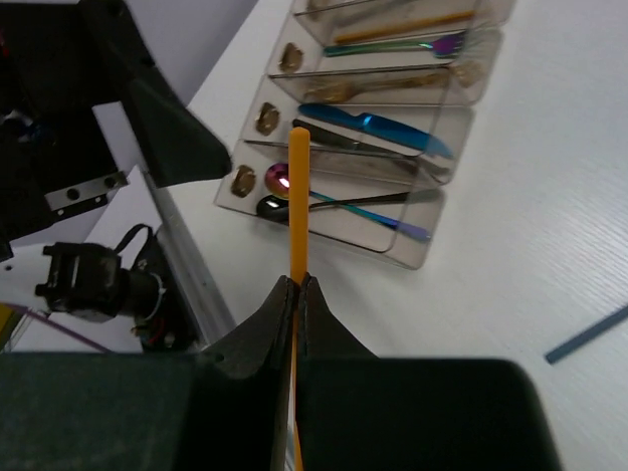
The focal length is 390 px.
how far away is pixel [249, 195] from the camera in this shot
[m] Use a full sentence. The distance from the camera to pixel [249, 195] is 0.468 m.
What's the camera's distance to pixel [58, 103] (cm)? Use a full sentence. Looking through the camera, pixel [58, 103] is about 19.5 cm away.
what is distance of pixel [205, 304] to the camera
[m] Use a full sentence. Along the camera's viewing axis, pixel [205, 304] is 0.503 m out.
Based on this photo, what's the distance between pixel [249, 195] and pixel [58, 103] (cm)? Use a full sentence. Pixel [249, 195] and pixel [58, 103] sit about 27.8 cm from each other.
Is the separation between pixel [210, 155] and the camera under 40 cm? yes
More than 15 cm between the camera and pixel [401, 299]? yes
